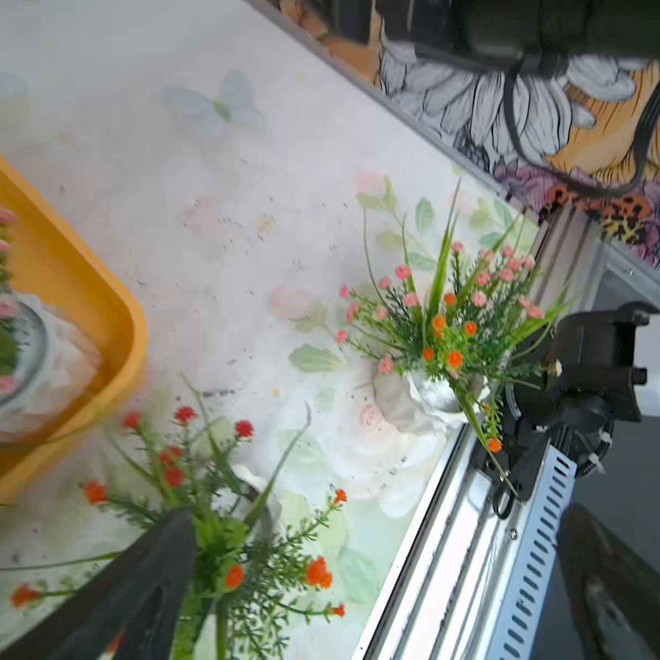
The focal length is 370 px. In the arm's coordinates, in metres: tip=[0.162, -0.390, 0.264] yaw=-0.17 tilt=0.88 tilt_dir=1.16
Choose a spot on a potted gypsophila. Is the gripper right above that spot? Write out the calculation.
Potted gypsophila: at (258, 581)
Spot straight below the gripper: (298, 490)
Error right in the image ≈ -0.028 m
Error up in the image ≈ -0.034 m
Image right, in the arm's axes = (cos(yaw), sin(yaw)) = (cos(-0.17), sin(-0.17)) = (0.986, -0.169)
Image up, in the arm's axes = (-sin(yaw), cos(yaw)) = (0.169, 0.986)
Move = error right × image right + error up × image up = -0.028 × (0.986, -0.169) + (-0.034) × (0.169, 0.986) = (-0.033, -0.029) m
Target = tip + move = (0.162, -0.390) + (-0.033, -0.029) = (0.129, -0.419) m
Length of the move = √((-0.033)² + (-0.029)²) = 0.044 m
Lined up (within 0.02 m)? 0.044 ≥ 0.02, so no
